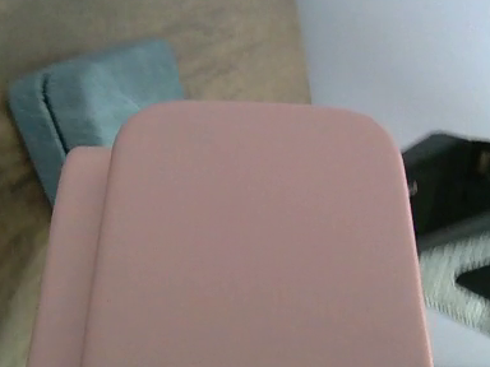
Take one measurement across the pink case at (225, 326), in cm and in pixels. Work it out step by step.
Physical size ≈ 8.1 cm
Edges: (37, 326), (424, 326)
Apparent size = 424 − 37 = 387 px
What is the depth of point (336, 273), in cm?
10.4
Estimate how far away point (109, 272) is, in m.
0.100
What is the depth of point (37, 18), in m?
0.187
